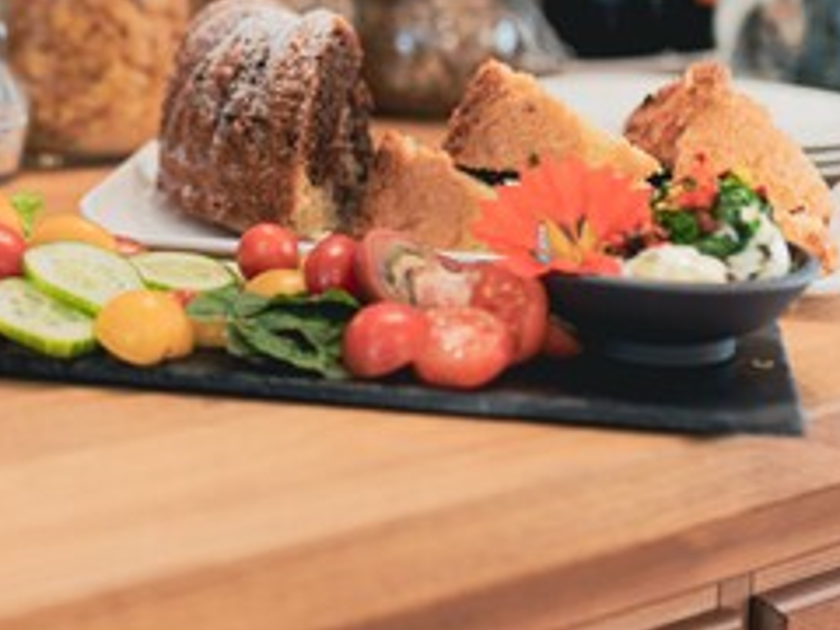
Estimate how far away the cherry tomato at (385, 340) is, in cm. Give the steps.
Edge pixels: (342, 339), (425, 339)
True size ≈ 3.7 cm
Size in pixels = 425 - 342 = 83 px
Focal length ≈ 2240 px
Depth = focal length · true size / size in pixels = 2240 · 3.7 / 83 = 99.9 cm
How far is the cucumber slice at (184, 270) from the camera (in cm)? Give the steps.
Edge pixels: (132, 265), (238, 280)
True size ≈ 5.4 cm
Size in pixels = √((238 - 132)² + (280 - 265)²) = 107 px
Depth = focal length · true size / size in pixels = 2240 · 5.4 / 107 = 113.0 cm
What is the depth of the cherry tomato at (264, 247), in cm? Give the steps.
Edge pixels: (236, 252), (300, 252)
True size ≈ 3.3 cm
Size in pixels = 300 - 236 = 64 px
Depth = focal length · true size / size in pixels = 2240 · 3.3 / 64 = 115.5 cm
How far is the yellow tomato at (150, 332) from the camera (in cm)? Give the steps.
Edge pixels: (94, 327), (194, 327)
True size ≈ 4.6 cm
Size in pixels = 194 - 94 = 100 px
Depth = focal length · true size / size in pixels = 2240 · 4.6 / 100 = 103.0 cm
